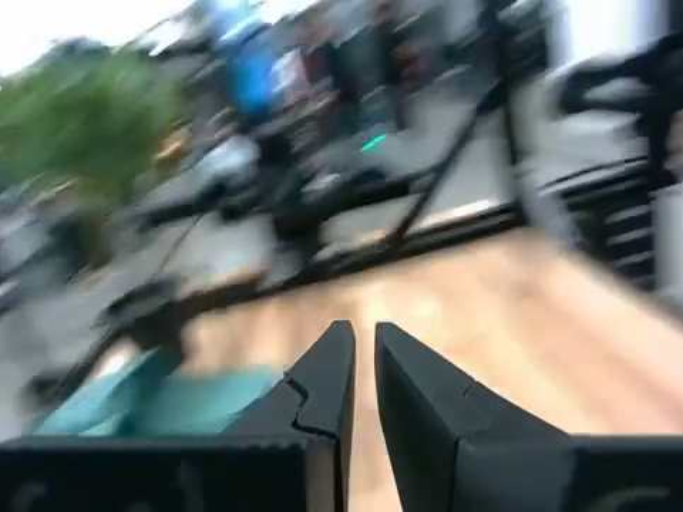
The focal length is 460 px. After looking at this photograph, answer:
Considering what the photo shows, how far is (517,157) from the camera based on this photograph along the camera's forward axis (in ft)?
2.773

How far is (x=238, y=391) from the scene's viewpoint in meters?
0.435

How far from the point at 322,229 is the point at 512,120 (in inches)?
15.16

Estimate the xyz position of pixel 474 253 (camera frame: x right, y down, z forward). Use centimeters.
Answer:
(23.8, -0.4, 84.3)

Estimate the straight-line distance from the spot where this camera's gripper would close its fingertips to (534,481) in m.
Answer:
0.070

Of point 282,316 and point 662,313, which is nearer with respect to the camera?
point 662,313

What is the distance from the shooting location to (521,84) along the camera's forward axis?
2.611 feet

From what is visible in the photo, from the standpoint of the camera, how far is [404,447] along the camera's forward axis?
0.078 meters

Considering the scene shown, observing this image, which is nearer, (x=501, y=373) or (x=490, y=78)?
(x=501, y=373)

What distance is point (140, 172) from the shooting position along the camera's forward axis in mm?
611

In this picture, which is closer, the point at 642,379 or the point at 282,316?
the point at 642,379

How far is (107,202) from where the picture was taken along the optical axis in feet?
2.053

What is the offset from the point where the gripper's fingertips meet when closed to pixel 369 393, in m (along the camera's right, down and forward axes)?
(0.026, 0.141, 0.430)

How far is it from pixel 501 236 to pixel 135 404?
701 millimetres

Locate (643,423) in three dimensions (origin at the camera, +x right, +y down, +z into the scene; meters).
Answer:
(0.256, 0.142, 0.398)

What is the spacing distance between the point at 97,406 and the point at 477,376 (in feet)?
1.286

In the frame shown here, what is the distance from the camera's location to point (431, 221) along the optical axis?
0.898 meters

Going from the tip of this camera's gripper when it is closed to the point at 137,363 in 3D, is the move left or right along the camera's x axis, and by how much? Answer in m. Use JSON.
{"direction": "left", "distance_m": 0.220}

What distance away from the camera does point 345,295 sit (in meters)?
0.809

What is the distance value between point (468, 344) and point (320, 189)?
13.27 inches

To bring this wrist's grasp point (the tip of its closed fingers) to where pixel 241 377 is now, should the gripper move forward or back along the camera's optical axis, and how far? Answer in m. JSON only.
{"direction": "forward", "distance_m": 0.345}

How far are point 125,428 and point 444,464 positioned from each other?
0.388 m

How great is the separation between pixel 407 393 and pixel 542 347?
52.3 cm

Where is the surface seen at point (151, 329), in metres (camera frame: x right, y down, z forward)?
(-0.275, 0.106, 0.652)

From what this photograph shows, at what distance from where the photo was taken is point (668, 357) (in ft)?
1.539
